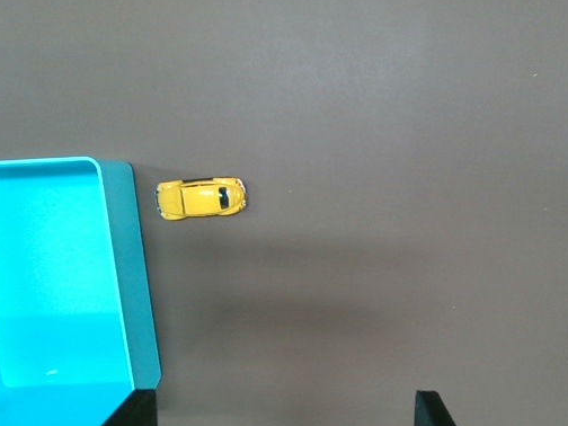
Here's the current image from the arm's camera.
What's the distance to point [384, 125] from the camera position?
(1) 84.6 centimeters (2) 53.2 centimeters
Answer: 2
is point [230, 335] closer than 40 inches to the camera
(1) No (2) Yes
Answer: 2
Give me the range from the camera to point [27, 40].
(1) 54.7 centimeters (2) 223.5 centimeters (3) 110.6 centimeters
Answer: 1
